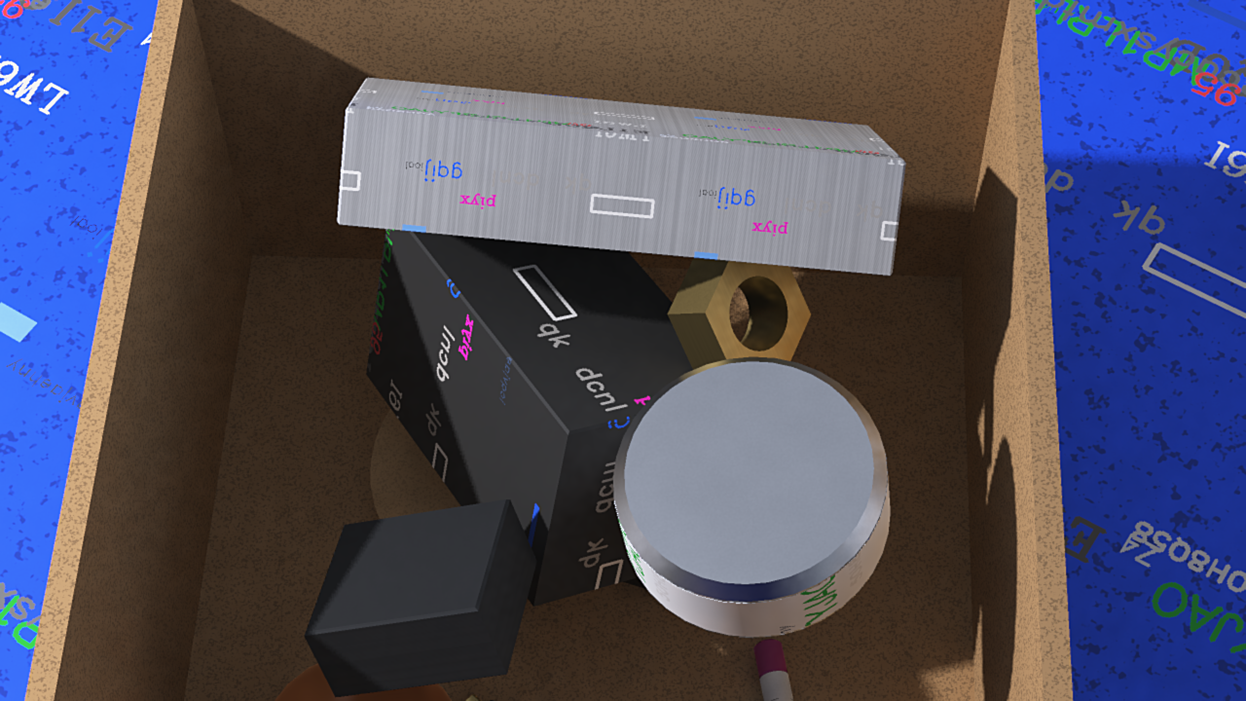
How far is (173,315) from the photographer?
0.872m

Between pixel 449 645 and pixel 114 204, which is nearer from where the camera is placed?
pixel 449 645

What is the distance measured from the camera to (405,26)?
892mm

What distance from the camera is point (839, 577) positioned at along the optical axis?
0.768 meters

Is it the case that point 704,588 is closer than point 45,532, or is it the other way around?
point 704,588

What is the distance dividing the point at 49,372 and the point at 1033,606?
0.425m

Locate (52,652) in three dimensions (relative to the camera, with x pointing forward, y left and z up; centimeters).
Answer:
(73.5, 16.6, -8.8)

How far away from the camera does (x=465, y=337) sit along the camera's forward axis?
2.791ft

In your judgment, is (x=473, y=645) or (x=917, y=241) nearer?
(x=473, y=645)

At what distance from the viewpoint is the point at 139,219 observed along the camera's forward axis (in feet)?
2.689

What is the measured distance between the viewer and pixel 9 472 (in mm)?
966

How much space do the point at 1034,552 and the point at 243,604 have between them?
0.317m

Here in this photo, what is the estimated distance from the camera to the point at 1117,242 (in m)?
1.017

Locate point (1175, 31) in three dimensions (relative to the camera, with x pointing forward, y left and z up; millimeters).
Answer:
(1076, -235, 135)

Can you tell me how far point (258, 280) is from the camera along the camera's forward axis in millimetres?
1009

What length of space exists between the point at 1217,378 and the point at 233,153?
0.388 meters

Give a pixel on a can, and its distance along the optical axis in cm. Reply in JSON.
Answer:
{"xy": [752, 497], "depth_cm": 77.5}

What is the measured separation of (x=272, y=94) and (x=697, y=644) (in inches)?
9.98
